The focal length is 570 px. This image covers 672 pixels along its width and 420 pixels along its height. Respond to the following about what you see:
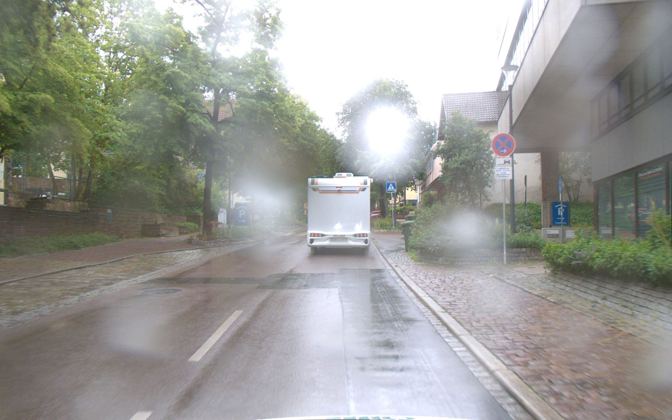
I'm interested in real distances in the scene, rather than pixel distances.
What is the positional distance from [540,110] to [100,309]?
66.0 ft

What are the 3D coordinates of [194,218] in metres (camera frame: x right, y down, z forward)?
(-9.72, 0.78, 37.23)

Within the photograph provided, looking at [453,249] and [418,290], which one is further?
[453,249]

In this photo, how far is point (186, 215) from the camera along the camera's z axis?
3674cm

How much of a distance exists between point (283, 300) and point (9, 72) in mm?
11453

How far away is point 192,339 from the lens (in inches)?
270

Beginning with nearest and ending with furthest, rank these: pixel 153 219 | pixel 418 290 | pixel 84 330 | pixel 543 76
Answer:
pixel 84 330, pixel 418 290, pixel 543 76, pixel 153 219

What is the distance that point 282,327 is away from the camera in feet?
24.6

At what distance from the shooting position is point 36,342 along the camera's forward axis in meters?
6.85

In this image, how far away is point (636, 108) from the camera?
17.1 metres

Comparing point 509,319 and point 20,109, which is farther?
point 20,109

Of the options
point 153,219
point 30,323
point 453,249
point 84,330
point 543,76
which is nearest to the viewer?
point 84,330

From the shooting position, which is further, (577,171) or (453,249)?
(577,171)

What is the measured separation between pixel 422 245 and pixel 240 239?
1357cm

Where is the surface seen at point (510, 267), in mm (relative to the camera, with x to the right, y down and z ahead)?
(4090, 1416, 13703)

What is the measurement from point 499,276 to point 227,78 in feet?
51.8

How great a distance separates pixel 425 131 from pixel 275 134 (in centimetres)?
2150

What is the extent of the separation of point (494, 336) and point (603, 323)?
5.45 ft

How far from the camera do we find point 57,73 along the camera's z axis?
1661 centimetres

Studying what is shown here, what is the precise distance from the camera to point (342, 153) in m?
46.1

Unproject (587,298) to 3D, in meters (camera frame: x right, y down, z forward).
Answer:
(3.88, 1.38, 8.90)

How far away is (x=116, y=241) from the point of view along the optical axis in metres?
23.9

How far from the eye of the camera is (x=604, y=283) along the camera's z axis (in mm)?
8997
